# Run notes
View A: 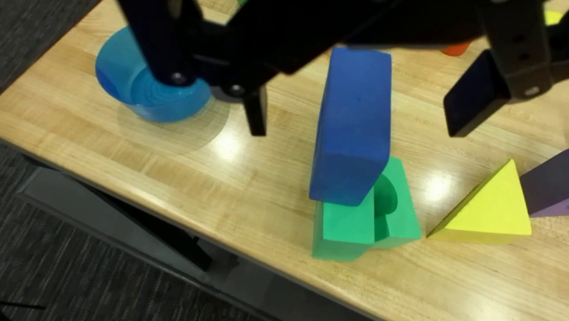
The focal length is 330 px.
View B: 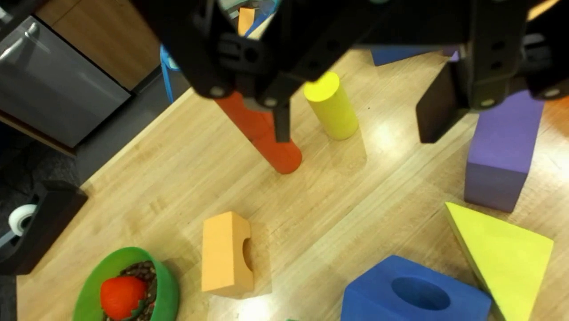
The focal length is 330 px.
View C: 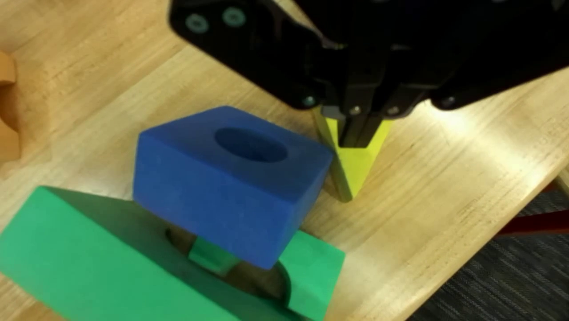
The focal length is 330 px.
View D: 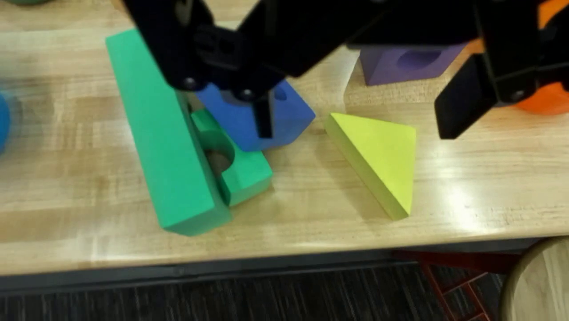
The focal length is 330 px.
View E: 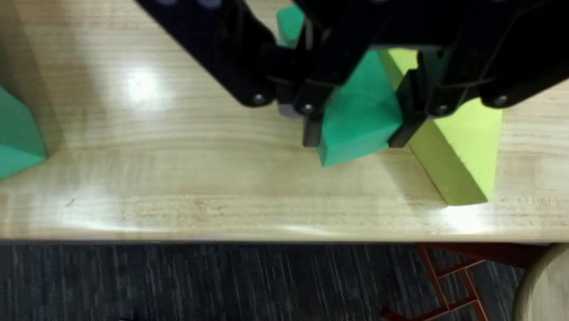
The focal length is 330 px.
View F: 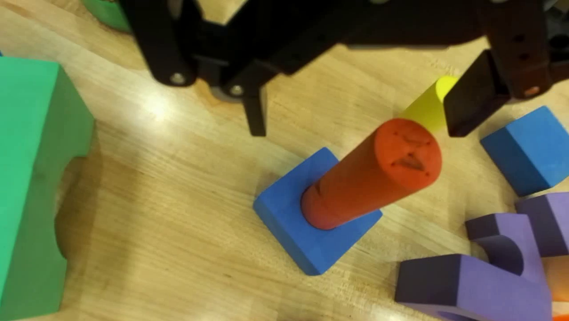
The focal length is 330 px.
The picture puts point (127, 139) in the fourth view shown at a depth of 347 millimeters.
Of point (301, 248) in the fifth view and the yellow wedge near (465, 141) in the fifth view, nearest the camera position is the yellow wedge near (465, 141) in the fifth view.
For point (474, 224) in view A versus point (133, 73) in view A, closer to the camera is point (474, 224) in view A.
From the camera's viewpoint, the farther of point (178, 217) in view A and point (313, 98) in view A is point (313, 98) in view A.
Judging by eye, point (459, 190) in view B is 348 millimeters from the camera.
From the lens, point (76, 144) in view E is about 234 millimeters away.
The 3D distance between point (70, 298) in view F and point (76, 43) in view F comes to 194 millimeters.
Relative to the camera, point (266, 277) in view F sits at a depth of 245 millimeters.
